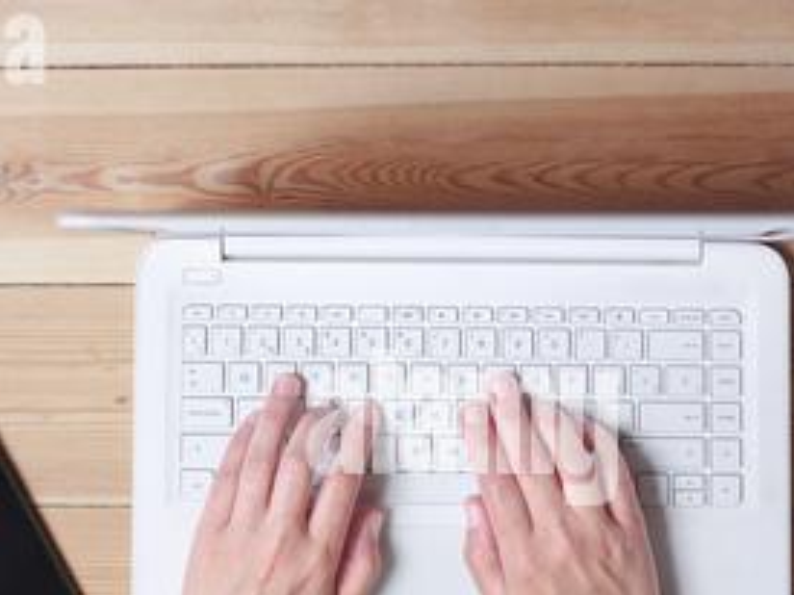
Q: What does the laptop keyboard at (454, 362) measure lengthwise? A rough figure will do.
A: roughly 0.28 m
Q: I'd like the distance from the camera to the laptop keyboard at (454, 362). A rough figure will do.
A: roughly 0.96 m
